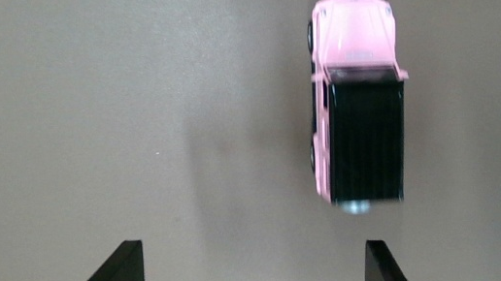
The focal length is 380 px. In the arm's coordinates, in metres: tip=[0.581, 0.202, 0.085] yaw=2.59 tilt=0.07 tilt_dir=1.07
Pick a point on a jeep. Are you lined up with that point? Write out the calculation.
Jeep: at (358, 111)
Going straight down, the gripper lands at: (262, 177)
Gap right in the image ≈ 0.049 m
Gap up in the image ≈ 0.055 m
Image right, in the arm's axes = (cos(yaw), sin(yaw)) = (cos(2.59), sin(2.59)) = (-0.852, 0.524)
Image up, in the arm's axes = (-sin(yaw), cos(yaw)) = (-0.524, -0.852)
Move = gap right × image right + gap up × image up = 0.049 × (-0.852, 0.524) + 0.055 × (-0.524, -0.852) = (-0.071, -0.021) m
Target = tip + move = (0.581, 0.202) + (-0.071, -0.021) = (0.510, 0.181) m
Length of the move = √((-0.071)² + (-0.021)²) = 0.074 m
Lined up (within 0.02 m)? 0.074 ≥ 0.02, so no
